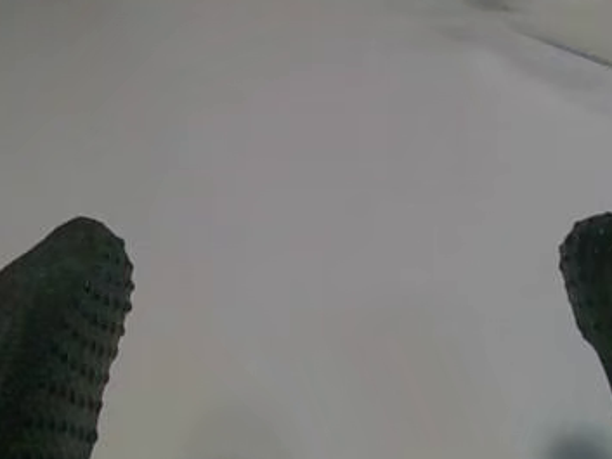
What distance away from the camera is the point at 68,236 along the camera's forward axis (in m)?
0.092

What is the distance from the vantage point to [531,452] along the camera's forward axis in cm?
15.9

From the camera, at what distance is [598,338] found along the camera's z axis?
0.312ft

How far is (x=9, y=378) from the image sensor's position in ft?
0.214

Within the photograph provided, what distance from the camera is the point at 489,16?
0.362 meters

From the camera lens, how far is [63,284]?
80 mm

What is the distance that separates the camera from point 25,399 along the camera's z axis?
67 millimetres

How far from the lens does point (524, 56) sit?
321mm
